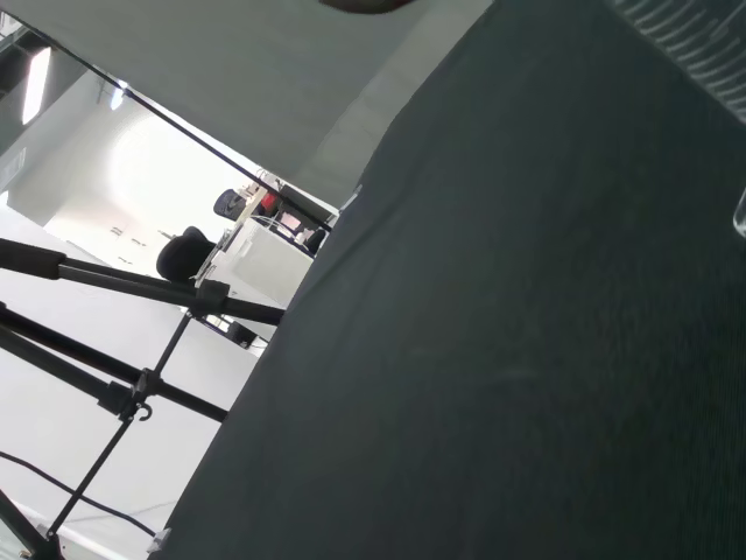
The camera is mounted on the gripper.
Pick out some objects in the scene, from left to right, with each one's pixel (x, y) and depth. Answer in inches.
black metal tripod: [20, 336], 37.0 in
black office chair: [181, 260], 128.1 in
black office chair: [230, 204], 287.0 in
white desk: [259, 266], 109.2 in

